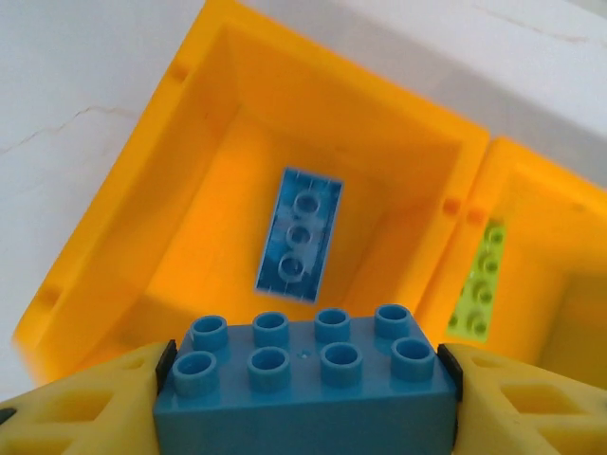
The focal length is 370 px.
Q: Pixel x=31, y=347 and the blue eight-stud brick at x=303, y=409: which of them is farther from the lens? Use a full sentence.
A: In terms of distance to the camera, between pixel x=31, y=347 and the blue eight-stud brick at x=303, y=409 the larger belongs to pixel x=31, y=347.
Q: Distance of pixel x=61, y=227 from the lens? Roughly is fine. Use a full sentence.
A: Judging by eye, pixel x=61, y=227 is 0.20 meters from the camera.
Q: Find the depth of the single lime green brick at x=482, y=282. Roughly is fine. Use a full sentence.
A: The z-distance from the camera to the single lime green brick at x=482, y=282 is 0.19 meters.
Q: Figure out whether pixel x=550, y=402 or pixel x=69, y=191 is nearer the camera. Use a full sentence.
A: Weighing pixel x=69, y=191 against pixel x=550, y=402 for camera distance, the nearer is pixel x=550, y=402.
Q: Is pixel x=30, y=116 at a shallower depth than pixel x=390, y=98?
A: No.
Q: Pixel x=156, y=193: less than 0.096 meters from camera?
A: No.
